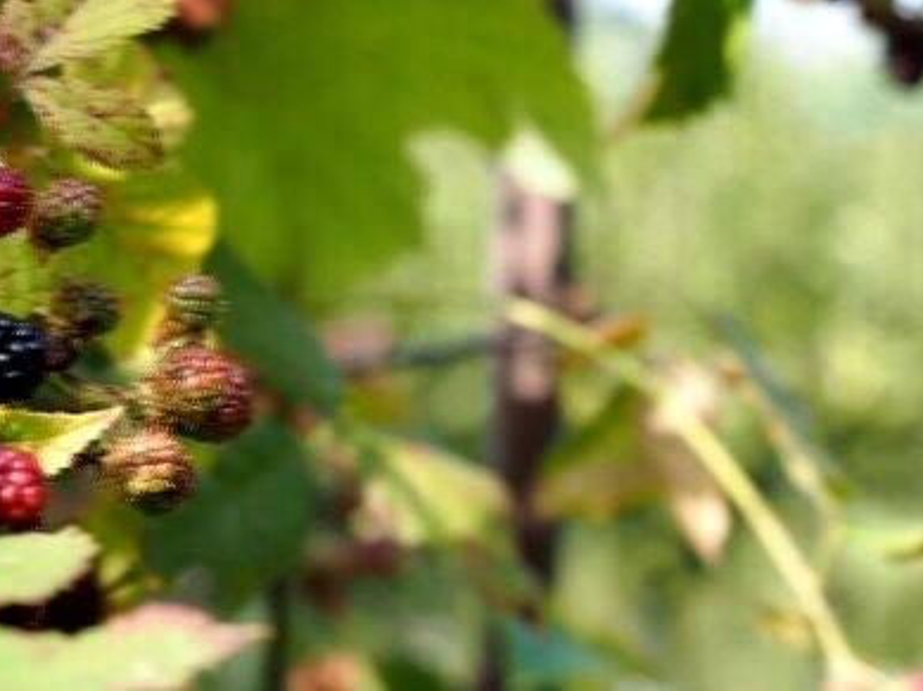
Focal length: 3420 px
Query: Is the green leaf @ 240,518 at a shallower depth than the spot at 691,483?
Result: yep
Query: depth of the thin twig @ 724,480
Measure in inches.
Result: 28.6
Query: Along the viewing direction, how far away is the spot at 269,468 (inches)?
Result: 24.3
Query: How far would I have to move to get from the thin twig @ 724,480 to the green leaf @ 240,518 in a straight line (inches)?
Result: 6.2
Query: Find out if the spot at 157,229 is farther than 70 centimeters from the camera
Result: nope
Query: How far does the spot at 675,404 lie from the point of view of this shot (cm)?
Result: 76.4
